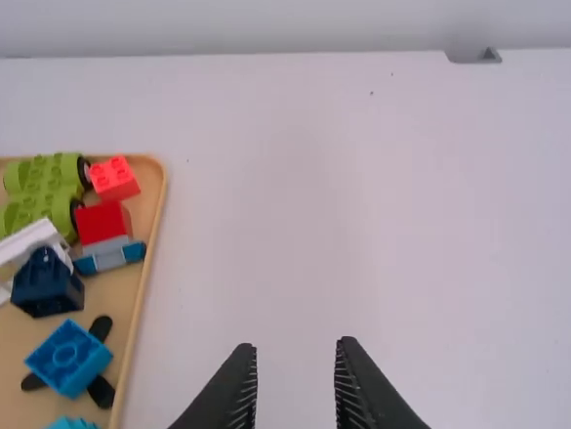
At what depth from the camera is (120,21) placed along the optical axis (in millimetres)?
466

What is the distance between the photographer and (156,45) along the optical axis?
49.0 centimetres

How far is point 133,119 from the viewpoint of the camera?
0.40m

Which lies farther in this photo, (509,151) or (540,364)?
(509,151)

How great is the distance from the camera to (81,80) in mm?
445

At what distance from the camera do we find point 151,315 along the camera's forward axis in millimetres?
266

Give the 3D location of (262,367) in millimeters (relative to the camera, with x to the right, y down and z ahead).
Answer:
(-15, 99, 243)

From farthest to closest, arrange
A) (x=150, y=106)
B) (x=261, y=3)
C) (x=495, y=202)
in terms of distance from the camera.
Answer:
(x=261, y=3) > (x=150, y=106) > (x=495, y=202)

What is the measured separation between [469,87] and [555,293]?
25.8 centimetres

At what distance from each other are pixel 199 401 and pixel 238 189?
0.919 ft

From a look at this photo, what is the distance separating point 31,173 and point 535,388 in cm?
39.8

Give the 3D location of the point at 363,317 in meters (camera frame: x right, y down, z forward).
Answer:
(0.054, 0.072, 0.263)

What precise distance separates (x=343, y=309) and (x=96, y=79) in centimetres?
38.6

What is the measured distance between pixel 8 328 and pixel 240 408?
0.864ft

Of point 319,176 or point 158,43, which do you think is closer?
point 319,176

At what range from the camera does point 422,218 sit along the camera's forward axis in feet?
1.03

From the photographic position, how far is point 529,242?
298 millimetres

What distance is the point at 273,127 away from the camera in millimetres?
389

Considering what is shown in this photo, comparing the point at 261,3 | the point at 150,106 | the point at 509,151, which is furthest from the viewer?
the point at 261,3

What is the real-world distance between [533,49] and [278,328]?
49.2 cm

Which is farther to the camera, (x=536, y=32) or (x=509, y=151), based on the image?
(x=536, y=32)

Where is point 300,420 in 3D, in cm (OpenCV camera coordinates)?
(0.9, 12.3, 22.3)

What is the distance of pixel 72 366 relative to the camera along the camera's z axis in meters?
0.22
